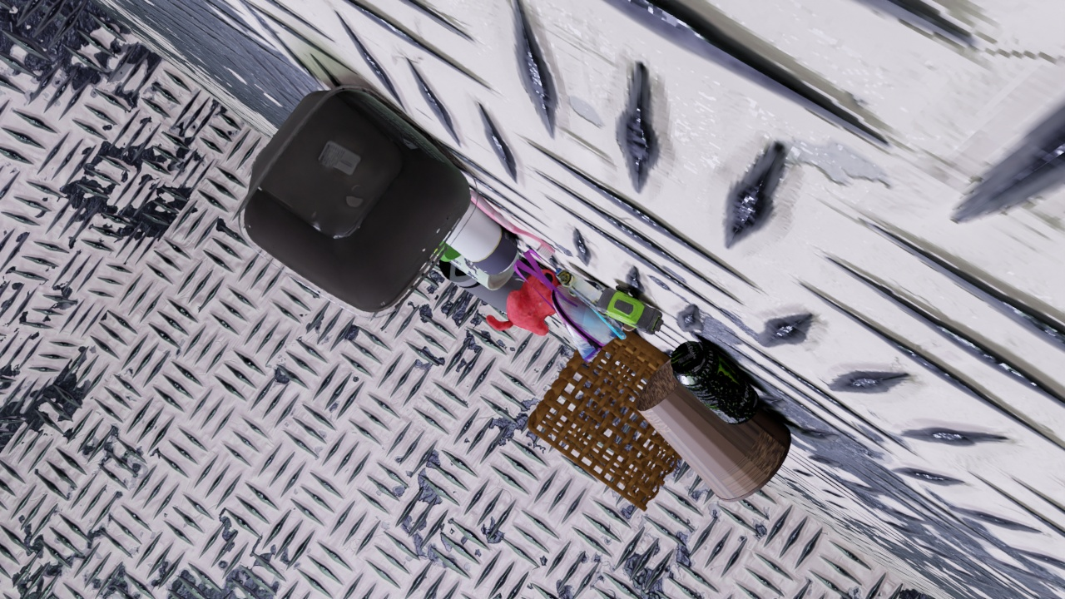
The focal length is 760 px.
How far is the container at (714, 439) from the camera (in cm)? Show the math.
Edge pixels: (650, 377), (772, 477)
True size across the view ≈ 21.0 cm
Size in pixels = sqrt((772 - 650)^2 + (477 - 377)^2) = 158 px
Distance from the camera = focal length * true size / size in pixels = 760 * 21.0 / 158 = 101.0 cm
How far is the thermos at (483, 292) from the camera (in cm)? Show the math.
Edge pixels: (438, 264), (506, 308)
True size across the view ≈ 14.4 cm
Size in pixels = sqrt((506 - 438)^2 + (308 - 264)^2) = 81 px
Distance from the camera = focal length * true size / size in pixels = 760 * 14.4 / 81 = 135.1 cm
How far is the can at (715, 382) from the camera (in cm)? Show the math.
Edge pixels: (677, 346), (753, 416)
True size across the view ≈ 11.6 cm
Size in pixels = sqrt((753 - 677)^2 + (416 - 346)^2) = 103 px
Distance from the camera = focal length * true size / size in pixels = 760 * 11.6 / 103 = 85.6 cm
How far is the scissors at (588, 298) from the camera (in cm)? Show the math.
Edge pixels: (557, 271), (625, 334)
True size across the view ≈ 12.1 cm
Size in pixels = sqrt((625 - 557)^2 + (334 - 271)^2) = 93 px
Distance from the camera = focal length * true size / size in pixels = 760 * 12.1 / 93 = 98.9 cm
